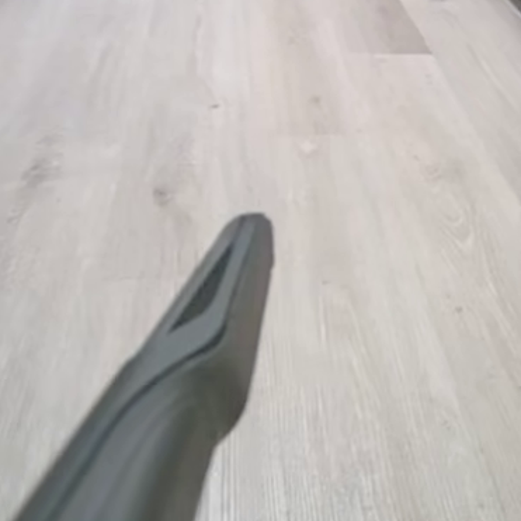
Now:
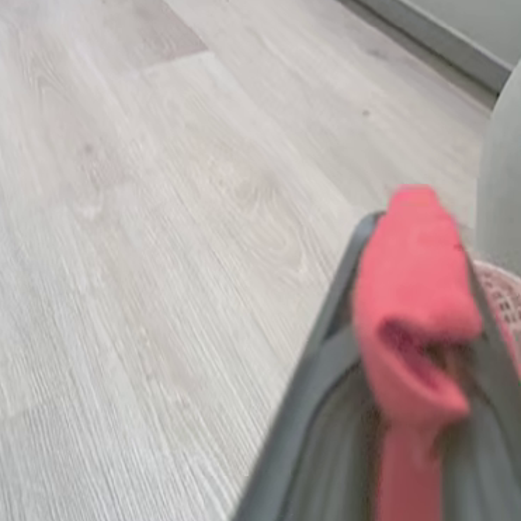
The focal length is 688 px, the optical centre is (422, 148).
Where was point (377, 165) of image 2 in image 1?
out of view
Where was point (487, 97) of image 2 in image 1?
out of view
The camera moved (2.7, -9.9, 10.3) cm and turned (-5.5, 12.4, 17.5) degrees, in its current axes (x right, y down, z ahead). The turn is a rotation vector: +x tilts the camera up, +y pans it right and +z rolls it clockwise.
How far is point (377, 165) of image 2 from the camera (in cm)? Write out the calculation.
In image 1: out of view, so can't triangulate
Depth ≈ 98.5 cm
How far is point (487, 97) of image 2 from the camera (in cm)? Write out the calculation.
In image 1: out of view, so can't triangulate
Depth ≈ 112.3 cm
